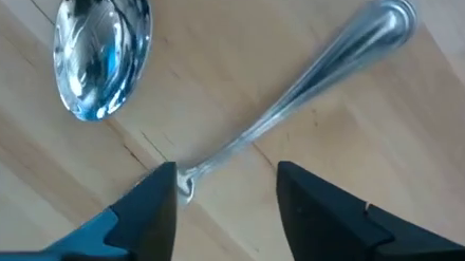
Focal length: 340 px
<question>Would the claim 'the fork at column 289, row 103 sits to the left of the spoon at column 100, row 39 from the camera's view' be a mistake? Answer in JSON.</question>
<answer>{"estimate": "yes"}</answer>
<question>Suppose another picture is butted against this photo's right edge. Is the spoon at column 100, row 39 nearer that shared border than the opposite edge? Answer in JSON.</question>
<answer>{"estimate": "no"}</answer>
